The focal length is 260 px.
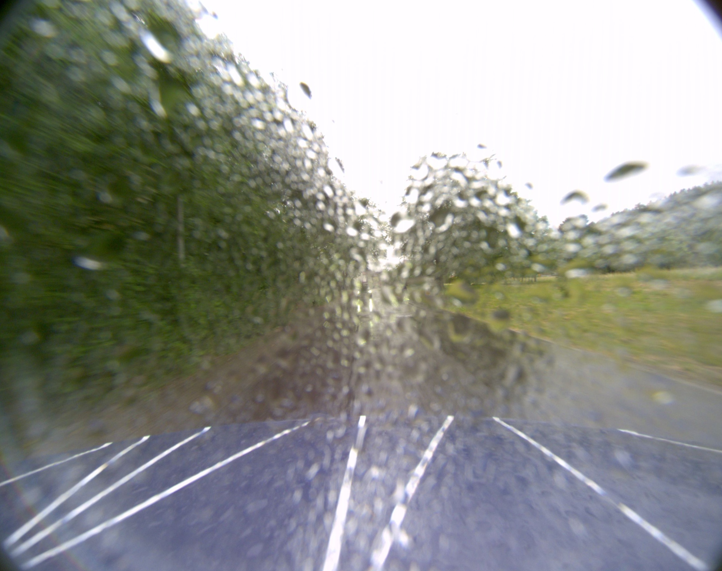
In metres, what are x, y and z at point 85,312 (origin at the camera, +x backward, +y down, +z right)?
(-3.05, 0.31, -3.21)

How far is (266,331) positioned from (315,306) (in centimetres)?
798

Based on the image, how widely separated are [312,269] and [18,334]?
12.5 meters

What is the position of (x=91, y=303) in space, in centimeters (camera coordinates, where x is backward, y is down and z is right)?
(-298, 20, -306)

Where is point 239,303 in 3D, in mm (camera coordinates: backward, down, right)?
(-6764, 470, -3143)

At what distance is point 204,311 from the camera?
210 inches

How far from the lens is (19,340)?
2509mm

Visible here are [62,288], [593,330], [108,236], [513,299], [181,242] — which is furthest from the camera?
[513,299]

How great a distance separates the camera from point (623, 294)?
409 inches

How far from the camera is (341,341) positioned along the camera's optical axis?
774cm

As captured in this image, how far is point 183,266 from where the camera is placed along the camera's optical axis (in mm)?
4666

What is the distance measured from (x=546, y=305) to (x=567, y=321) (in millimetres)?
2438

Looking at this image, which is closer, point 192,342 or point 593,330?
point 192,342

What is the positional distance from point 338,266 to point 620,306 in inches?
885

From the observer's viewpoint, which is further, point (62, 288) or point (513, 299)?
point (513, 299)

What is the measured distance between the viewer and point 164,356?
4034mm

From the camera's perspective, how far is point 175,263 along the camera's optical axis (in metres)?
4.52

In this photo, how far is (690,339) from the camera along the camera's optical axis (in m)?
4.98

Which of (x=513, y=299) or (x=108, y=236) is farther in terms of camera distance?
(x=513, y=299)

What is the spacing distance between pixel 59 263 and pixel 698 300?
14108 millimetres

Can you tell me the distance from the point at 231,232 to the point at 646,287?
62.0 feet

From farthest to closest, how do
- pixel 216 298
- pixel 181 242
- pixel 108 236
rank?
pixel 216 298, pixel 181 242, pixel 108 236

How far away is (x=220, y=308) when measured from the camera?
5.81m
